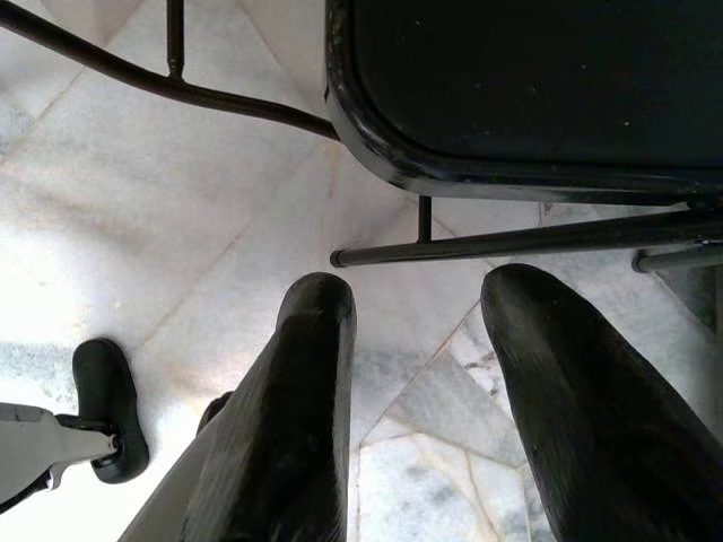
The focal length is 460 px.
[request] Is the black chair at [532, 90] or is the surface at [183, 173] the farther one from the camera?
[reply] The surface at [183, 173].
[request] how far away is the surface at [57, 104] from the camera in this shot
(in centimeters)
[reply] 61.8cm.
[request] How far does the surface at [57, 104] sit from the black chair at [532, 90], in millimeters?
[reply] 644mm.
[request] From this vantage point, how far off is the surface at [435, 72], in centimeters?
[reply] 23.5cm.
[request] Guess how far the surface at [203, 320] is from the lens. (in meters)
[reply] 0.638m.
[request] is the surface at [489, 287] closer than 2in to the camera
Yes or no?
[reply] No.
